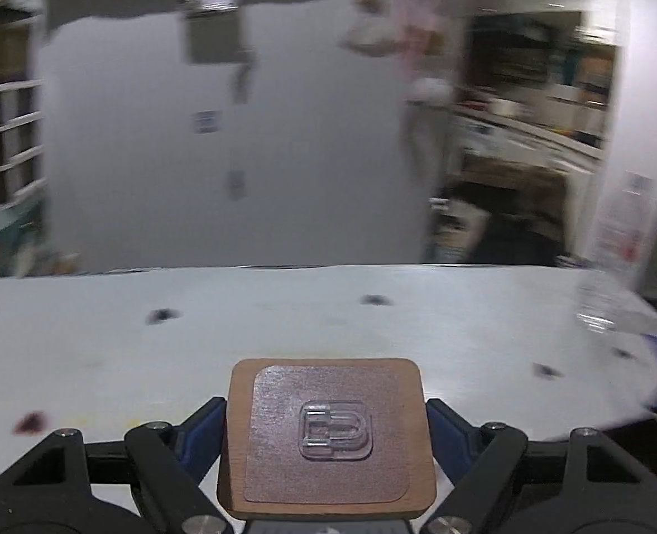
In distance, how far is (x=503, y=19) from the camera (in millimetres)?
2349

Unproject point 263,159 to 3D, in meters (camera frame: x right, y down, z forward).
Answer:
(-0.169, -0.281, 1.056)

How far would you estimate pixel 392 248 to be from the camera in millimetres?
1236

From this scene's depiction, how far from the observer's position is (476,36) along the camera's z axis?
9.188 feet

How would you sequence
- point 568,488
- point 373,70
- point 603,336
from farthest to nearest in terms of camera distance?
point 373,70 > point 603,336 > point 568,488

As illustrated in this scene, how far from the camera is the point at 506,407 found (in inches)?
14.13

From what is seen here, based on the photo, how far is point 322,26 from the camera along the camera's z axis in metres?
0.922

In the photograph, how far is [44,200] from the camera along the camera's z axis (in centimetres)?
94.2

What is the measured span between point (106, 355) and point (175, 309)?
10.5 centimetres

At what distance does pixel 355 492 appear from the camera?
0.092m

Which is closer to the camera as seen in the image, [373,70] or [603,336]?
[603,336]

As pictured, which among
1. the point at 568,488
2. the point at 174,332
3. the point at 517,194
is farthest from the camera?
the point at 517,194

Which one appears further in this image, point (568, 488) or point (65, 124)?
point (65, 124)

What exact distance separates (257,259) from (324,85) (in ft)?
1.683

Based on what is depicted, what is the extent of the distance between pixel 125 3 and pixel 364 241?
93.9cm

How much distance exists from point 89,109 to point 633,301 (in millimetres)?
1278

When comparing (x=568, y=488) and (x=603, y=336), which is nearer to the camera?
(x=568, y=488)

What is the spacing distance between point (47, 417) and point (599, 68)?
269.9 cm

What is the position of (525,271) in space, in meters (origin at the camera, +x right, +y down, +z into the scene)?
(0.329, 0.002, 0.644)

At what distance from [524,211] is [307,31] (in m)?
0.797

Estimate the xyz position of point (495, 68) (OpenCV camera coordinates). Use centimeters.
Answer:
(137.8, -169.1, 300.8)

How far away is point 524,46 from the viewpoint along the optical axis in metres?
2.582

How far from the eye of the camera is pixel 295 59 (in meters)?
0.954
